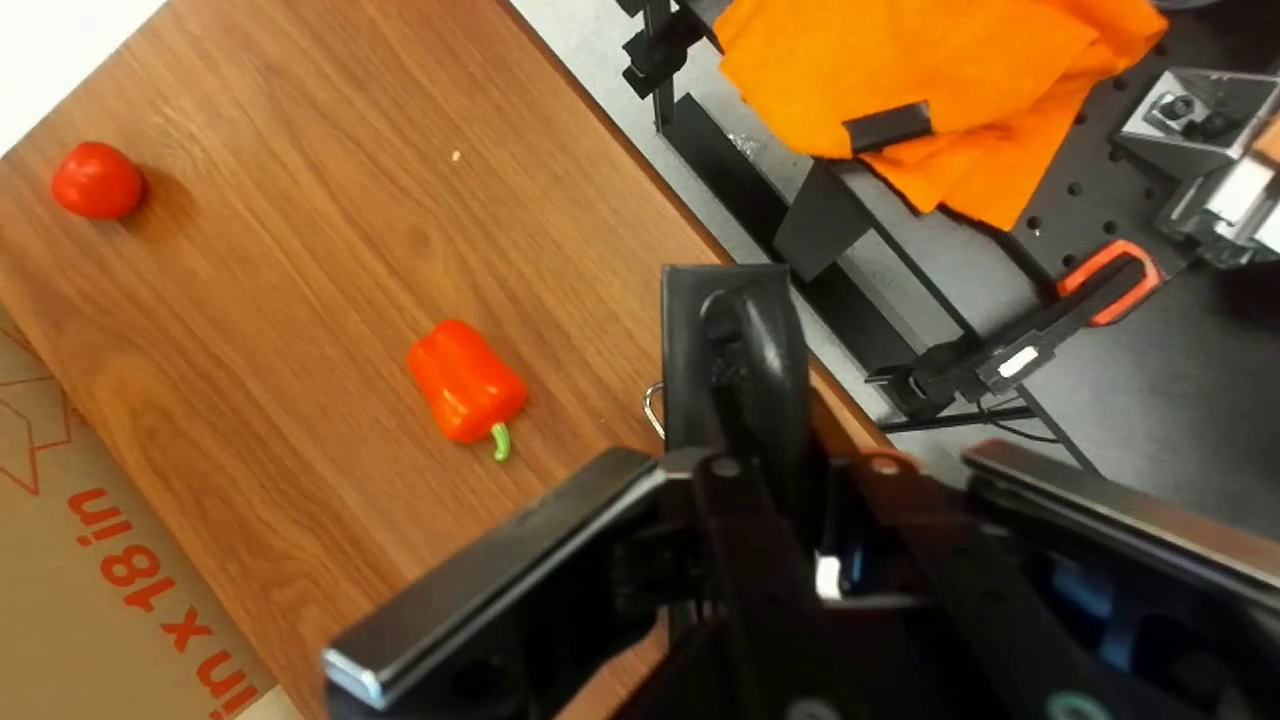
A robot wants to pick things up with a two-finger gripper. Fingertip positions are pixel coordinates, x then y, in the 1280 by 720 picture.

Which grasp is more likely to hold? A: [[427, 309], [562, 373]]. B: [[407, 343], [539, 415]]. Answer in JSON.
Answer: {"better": "B", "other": "slips"}

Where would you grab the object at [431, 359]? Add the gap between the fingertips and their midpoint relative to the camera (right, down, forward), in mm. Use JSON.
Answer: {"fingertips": [[427, 446], [529, 328]], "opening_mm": 85, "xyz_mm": [-86, 15, 392]}

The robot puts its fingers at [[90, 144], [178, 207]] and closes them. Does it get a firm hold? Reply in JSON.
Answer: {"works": true}

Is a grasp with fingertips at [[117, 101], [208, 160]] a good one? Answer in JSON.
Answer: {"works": false, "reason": "misses"}

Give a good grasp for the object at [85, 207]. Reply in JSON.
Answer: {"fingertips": [[66, 236], [157, 125]]}

